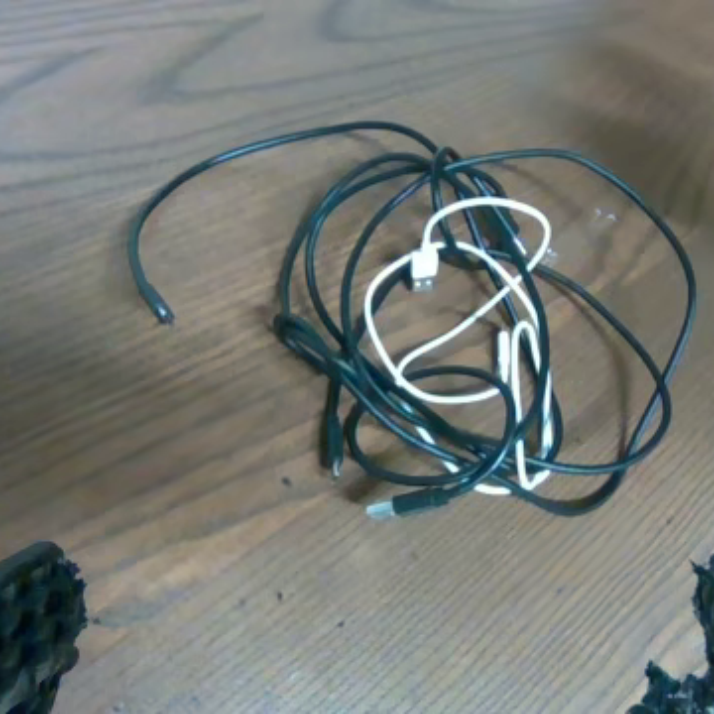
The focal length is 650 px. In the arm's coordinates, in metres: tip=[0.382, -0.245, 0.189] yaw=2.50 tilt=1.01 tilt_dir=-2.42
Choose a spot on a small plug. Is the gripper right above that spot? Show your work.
Small plug: pixel (423, 266)
Spot straight below the gripper: (237, 673)
Error right in the image ~ 0.075 m
Error up in the image ~ 0.210 m
Image right, in the arm's axes = (cos(yaw), sin(yaw)) = (cos(2.50), sin(2.50)) = (-0.801, 0.598)
Image up, in the arm's axes = (-sin(yaw), cos(yaw)) = (-0.598, -0.801)
Move = error right * image right + error up * image up = 0.075 * (-0.801, 0.598) + 0.210 * (-0.598, -0.801) = (-0.186, -0.123) m
Goal = tip + move = (0.382, -0.245) + (-0.186, -0.123) = (0.196, -0.368) m
Length of the move = sqrt((-0.186)**2 + (-0.123)**2) = 0.223 m
Lined up (within 0.02 m)? 0.223 >= 0.02, so no
